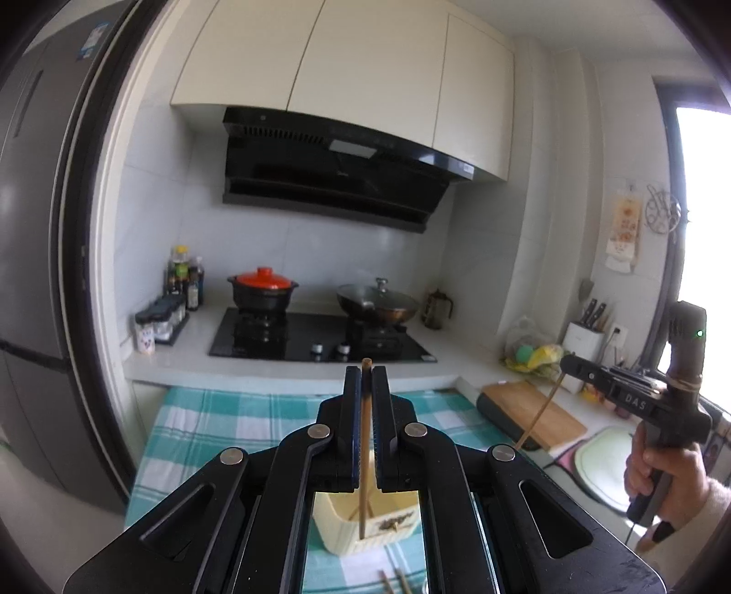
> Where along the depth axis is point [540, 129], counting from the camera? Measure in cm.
83.0 centimetres
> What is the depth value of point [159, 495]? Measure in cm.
30.3 centimetres
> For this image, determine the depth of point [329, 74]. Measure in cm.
66.7 centimetres
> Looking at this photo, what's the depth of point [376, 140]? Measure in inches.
31.4 inches
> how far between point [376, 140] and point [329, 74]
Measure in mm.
278 millimetres
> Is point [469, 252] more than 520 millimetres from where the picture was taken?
yes
